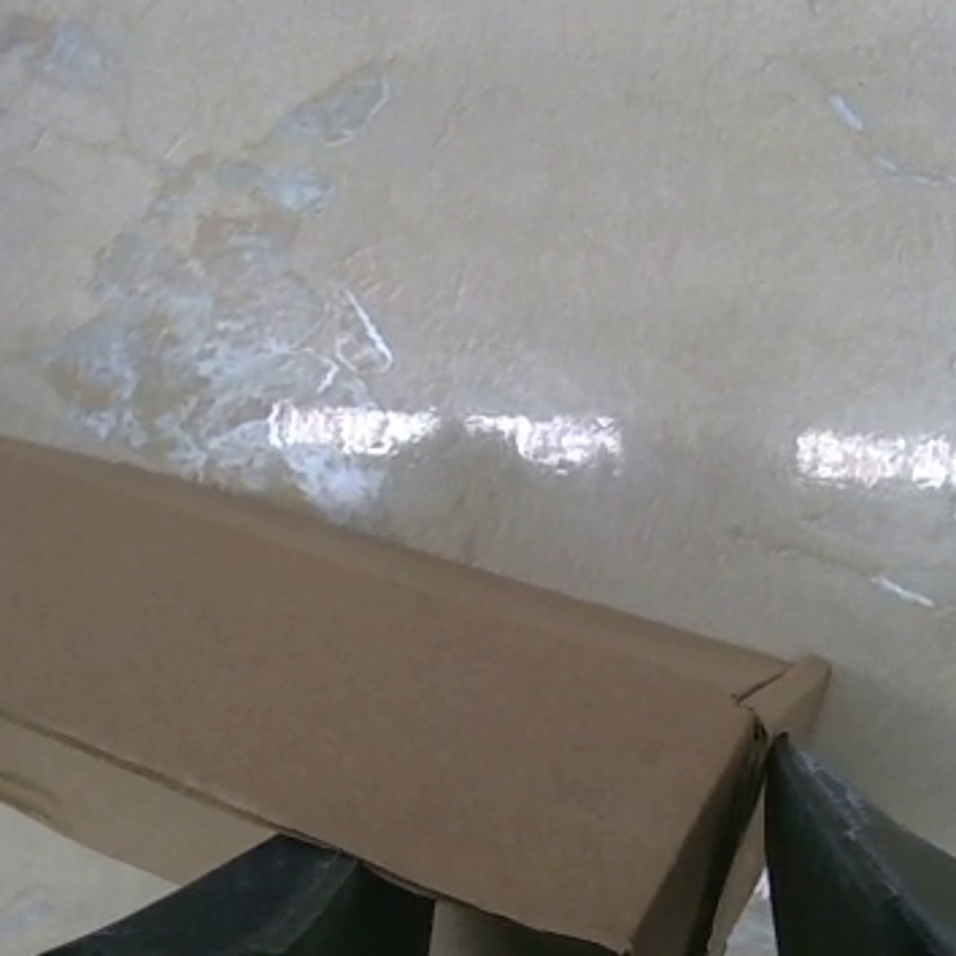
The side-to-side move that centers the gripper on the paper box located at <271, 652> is 4.2cm to the left.
